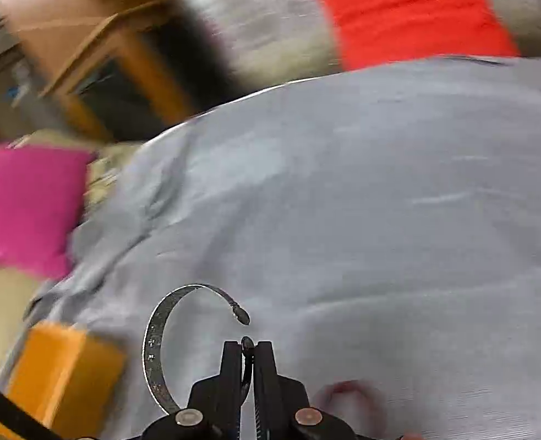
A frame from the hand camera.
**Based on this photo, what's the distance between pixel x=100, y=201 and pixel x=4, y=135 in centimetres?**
About 412.9 centimeters.

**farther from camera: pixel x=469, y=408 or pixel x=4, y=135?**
Pixel x=4, y=135.

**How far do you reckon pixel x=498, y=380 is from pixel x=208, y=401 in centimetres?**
About 18.0 centimeters.

